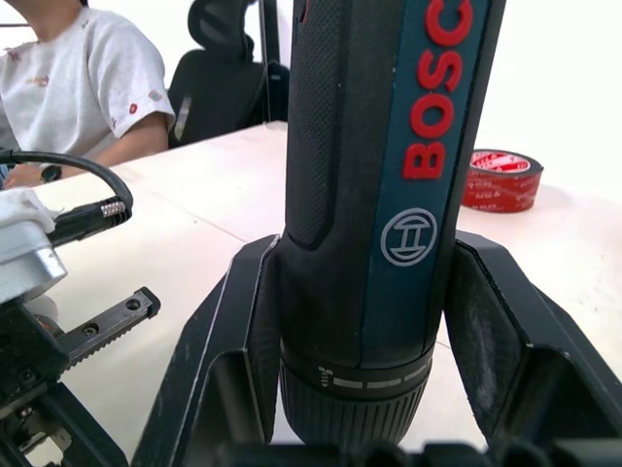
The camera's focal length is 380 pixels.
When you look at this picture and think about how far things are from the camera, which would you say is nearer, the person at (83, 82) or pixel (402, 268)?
Pixel (402, 268)

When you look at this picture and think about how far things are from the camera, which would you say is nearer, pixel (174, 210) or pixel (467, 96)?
Pixel (467, 96)

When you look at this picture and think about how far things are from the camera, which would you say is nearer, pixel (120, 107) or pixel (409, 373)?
Pixel (409, 373)

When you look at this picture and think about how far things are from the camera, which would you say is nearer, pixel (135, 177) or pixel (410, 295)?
Pixel (410, 295)

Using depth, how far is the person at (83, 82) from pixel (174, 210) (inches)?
23 inches

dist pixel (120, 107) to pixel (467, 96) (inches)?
35 inches

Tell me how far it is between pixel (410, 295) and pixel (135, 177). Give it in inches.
21 inches

